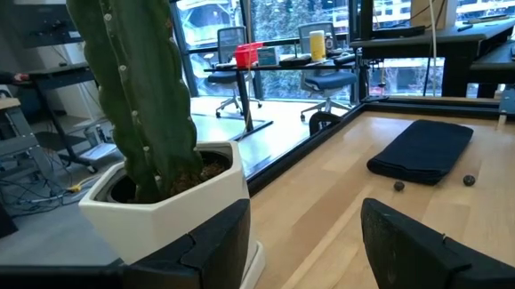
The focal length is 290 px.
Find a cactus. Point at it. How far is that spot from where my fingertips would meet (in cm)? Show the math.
Where the fingertips would meet: pixel (308, 212), depth ≈ 11.0 cm
Cactus: pixel (124, 27), depth ≈ 19.3 cm
Ahead = object depth - fingertip depth = 19.3 - 11.0 = 8.3 cm
Right of the fingertips ≈ -11.7 cm
Down from the fingertips ≈ -11.1 cm
Distance = sqrt(ahead^2 + right^2 + down^2) = sqrt(8.3^2 + (-11.7)^2 + (-11.1)^2) = 18.1 cm
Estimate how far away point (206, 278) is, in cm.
6.3
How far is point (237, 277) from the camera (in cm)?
8.8
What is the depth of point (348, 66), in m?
1.791
